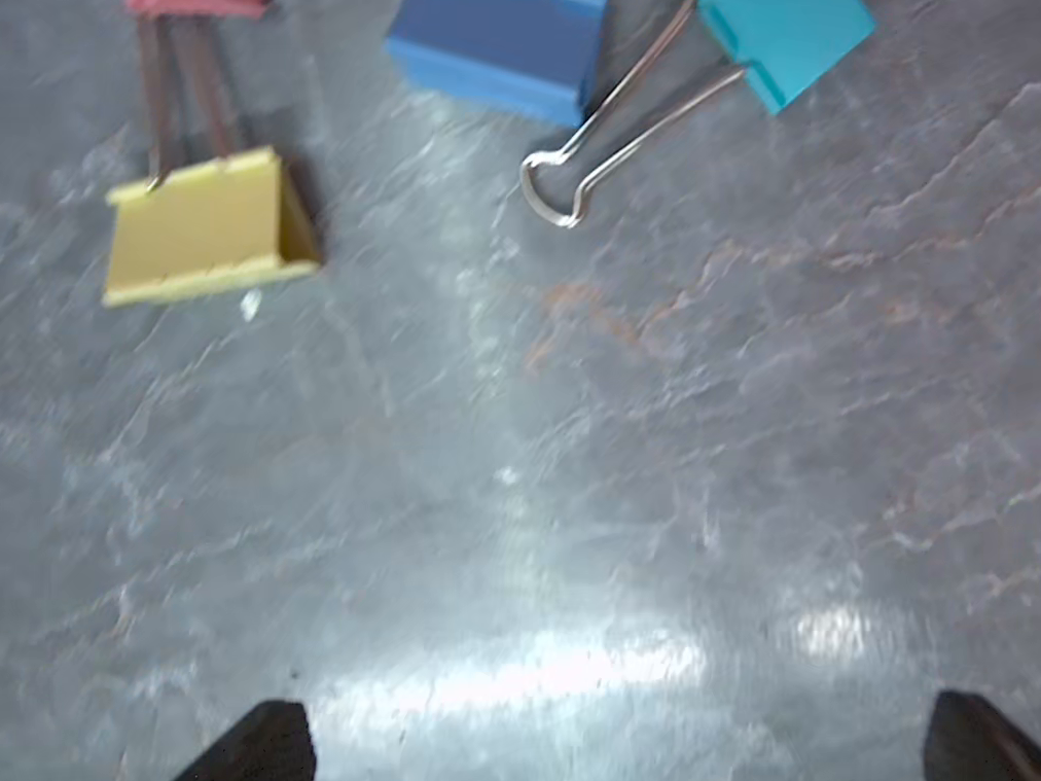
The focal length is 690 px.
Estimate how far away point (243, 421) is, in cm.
21.9
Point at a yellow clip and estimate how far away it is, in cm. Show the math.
Position in the image: (213, 227)
Opposite edges: (112, 248), (302, 207)
Span in pixels = √((302 - 112)² + (248 - 207)²) = 194 px
True span ≈ 5.4 cm
Depth = focal length · true span / span in pixels = 690 · 5.4 / 194 = 19.2 cm
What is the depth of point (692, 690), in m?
0.23
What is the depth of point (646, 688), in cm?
22.6
